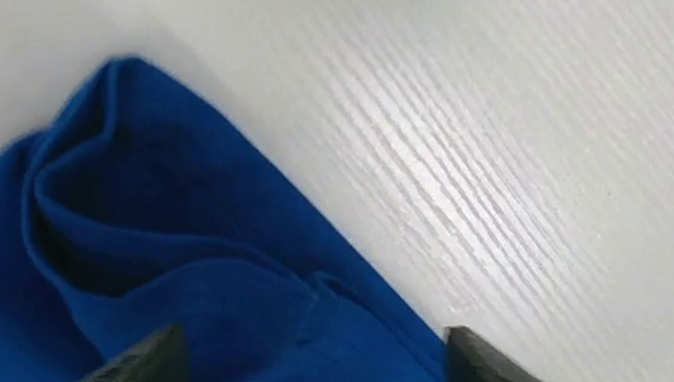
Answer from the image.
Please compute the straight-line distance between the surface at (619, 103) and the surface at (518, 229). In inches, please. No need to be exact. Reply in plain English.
Going straight from the surface at (619, 103) to the surface at (518, 229) covers 2 in.
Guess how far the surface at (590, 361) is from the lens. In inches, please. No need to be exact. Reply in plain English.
Relative to the camera, the surface at (590, 361) sits at a depth of 8 in.
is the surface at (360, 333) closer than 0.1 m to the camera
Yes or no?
No.
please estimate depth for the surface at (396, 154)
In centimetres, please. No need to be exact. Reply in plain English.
The distance from the camera to the surface at (396, 154) is 19 cm.
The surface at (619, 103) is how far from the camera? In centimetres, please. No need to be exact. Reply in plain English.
The surface at (619, 103) is at a depth of 20 cm.
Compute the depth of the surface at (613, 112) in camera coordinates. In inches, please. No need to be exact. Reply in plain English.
Along the camera's viewing axis, the surface at (613, 112) is 8 in out.
